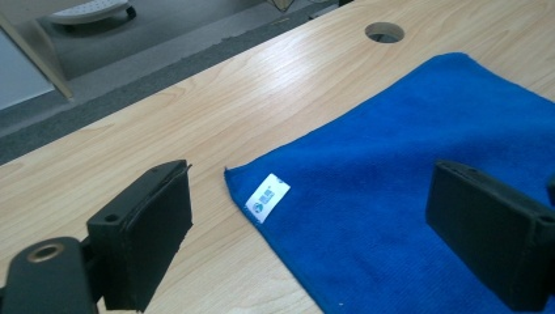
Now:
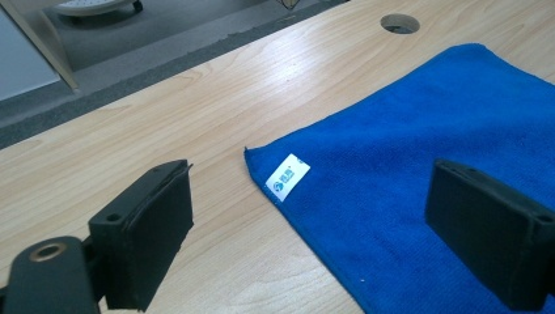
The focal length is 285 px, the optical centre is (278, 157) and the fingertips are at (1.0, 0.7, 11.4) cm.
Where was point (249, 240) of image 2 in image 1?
[228, 263]
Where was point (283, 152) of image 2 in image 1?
[263, 171]
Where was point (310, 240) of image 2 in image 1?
[290, 262]
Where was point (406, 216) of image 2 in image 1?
[386, 235]
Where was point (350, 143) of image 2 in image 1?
[330, 160]
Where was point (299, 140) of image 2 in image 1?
[279, 158]
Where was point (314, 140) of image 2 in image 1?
[295, 158]
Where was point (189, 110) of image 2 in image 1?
[171, 128]
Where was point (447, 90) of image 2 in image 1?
[430, 102]
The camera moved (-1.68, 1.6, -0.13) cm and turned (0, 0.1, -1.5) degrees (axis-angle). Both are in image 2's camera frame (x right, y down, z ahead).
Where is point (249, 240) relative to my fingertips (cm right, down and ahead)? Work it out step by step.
In image 1: (228, 263)
Lens distortion: small
Corrected for the turn = (228, 263) rotated by (0, -0.1, 1.5) degrees = (225, 262)
Parallax in x = 225 - 249 = -24 px
Pixels from centre = 225 - 278 = -53 px
Depth = (focal length × move right - pixels from centre × move ahead) / parallax = (285 × (-1.68) - (-53) × (-0.13)) / (-24) = (-478.8 - 6.89) / (-24) = -485.69 / (-24) = 20.2 cm
Right of the camera = (x - centre x) × depth / focal length = (249 - 278) × 20.2 / 285 = -2.1 cm
Down from the camera = (y - centre y) × depth / focal length = (240 - 157) × 20.2 / 285 = 5.9 cm
From the fingertips = (right, down, depth) - fingertips = (-2.1, 5.9, 20.2) - (1.0, 0.7, 11.4) = (-3.1, 5.2, 8.8) cm
If I closed now, would that point be between the fingertips? no
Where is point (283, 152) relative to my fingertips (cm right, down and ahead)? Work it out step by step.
In image 1: (263, 171)
Lens distortion: small
Corrected for the turn = (263, 171) rotated by (0, -0.1, 1.5) degrees = (262, 171)
Parallax in x = 262 - 283 = -21 px
Pixels from centre = 262 - 278 = -16 px
Depth = (focal length × move right - pixels from centre × move ahead) / parallax = (285 × (-1.68) - (-16) × (-0.13)) / (-21) = (-478.8 - 2.08) / (-21) = -480.88 / (-21) = 22.9 cm
Right of the camera = (x - centre x) × depth / focal length = (283 - 278) × 22.9 / 285 = 0.4 cm
Down from the camera = (y - centre y) × depth / focal length = (152 - 157) × 22.9 / 285 = -0.4 cm
From the fingertips = (right, down, depth) - fingertips = (0.4, -0.4, 22.9) - (1.0, 0.7, 11.4) = (-0.6, -1.1, 11.5) cm
If I closed now, would that point be between the fingertips? no
